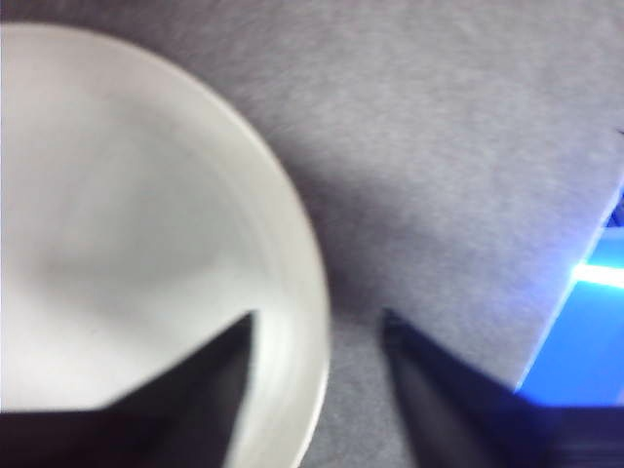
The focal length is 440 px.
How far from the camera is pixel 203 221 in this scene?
16.4 centimetres

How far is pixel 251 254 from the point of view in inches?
6.46

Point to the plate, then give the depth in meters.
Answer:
(126,224), 0.167 meters

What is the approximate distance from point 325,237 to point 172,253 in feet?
0.190

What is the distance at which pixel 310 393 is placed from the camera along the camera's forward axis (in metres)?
0.161

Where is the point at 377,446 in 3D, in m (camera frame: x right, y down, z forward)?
(0.023, 0.083, 0.174)

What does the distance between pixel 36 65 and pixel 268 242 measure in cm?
10.7

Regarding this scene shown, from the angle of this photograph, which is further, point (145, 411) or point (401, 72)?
point (401, 72)

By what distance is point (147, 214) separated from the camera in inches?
6.53

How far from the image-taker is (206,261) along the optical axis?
16.6 cm

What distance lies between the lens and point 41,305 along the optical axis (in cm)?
17.2

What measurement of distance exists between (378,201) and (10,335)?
0.153 m

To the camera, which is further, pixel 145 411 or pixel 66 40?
pixel 66 40

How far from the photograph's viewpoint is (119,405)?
80 mm

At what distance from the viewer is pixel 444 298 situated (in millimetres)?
167

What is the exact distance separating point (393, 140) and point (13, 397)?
18.0cm

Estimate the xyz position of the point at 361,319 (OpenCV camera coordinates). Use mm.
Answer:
(16, 33, 170)

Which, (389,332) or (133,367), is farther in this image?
(133,367)
